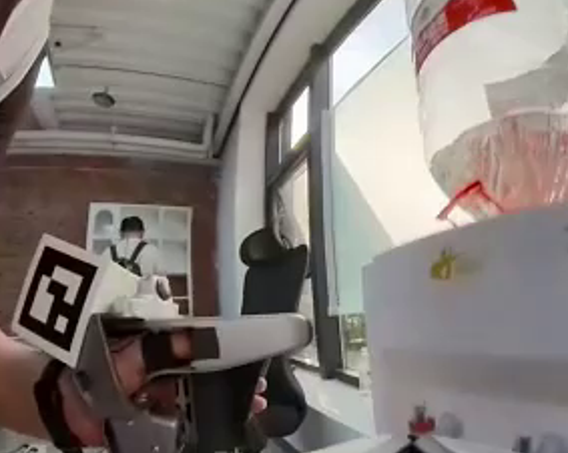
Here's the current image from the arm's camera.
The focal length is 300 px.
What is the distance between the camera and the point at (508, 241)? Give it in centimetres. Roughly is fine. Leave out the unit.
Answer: 16
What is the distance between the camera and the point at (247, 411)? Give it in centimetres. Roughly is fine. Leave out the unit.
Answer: 18
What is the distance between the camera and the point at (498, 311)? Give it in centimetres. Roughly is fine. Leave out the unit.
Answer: 16
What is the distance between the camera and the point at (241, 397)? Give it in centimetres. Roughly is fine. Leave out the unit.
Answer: 18
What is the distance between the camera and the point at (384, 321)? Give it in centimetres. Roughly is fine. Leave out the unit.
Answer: 28
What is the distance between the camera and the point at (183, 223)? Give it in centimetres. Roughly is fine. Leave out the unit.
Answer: 349
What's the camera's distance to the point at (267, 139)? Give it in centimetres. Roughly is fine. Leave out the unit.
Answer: 280
